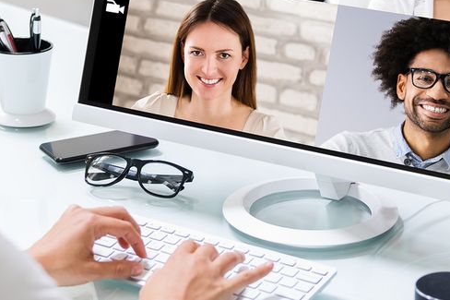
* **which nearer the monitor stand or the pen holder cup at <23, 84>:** The monitor stand
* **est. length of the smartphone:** 0.5 feet
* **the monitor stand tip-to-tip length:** 0.6 feet
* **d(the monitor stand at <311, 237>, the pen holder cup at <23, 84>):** 1.6 feet
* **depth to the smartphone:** 5.9 feet
